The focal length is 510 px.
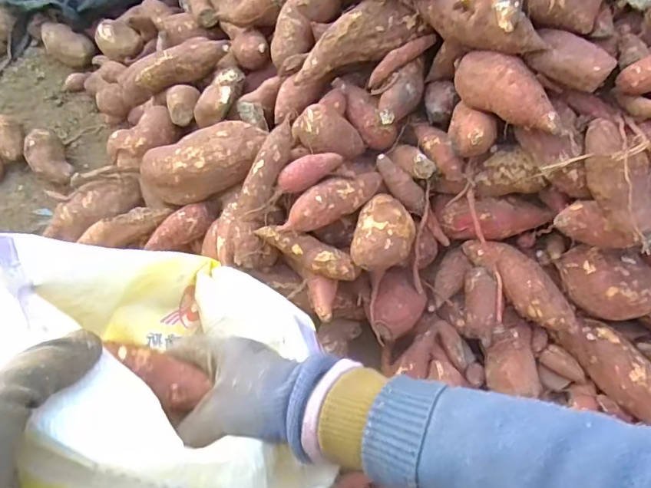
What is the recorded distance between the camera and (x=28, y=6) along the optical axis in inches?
41.09

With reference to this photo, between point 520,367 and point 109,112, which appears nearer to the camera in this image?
point 520,367

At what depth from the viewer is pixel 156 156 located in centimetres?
68.8

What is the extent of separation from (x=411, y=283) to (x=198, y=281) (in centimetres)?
27.3

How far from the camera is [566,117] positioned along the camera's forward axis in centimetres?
54.0

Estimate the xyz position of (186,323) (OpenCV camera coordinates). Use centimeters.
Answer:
(-17.8, 10.2, 64.7)

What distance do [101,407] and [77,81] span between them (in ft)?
3.12

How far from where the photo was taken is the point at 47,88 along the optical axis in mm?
1068

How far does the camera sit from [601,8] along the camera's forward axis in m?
0.50

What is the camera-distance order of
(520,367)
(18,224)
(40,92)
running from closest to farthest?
(520,367), (18,224), (40,92)

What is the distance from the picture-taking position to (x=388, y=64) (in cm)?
60.9

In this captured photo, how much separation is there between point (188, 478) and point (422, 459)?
0.427 feet

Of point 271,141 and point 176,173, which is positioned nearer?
point 271,141

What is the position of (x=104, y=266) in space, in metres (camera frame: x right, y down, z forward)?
(-0.208, 0.021, 0.475)

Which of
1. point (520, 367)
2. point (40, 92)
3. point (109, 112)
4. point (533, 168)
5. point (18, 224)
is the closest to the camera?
point (533, 168)

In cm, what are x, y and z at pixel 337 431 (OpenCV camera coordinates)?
(0.8, 12.0, 32.3)

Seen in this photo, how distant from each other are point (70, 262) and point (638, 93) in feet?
1.82

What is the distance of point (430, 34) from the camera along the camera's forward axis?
60.5 cm

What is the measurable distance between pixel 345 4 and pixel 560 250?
16.68 inches

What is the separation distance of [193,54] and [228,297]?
0.38m

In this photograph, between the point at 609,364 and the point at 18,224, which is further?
the point at 18,224

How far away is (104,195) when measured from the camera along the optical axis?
0.73m

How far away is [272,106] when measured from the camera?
687mm
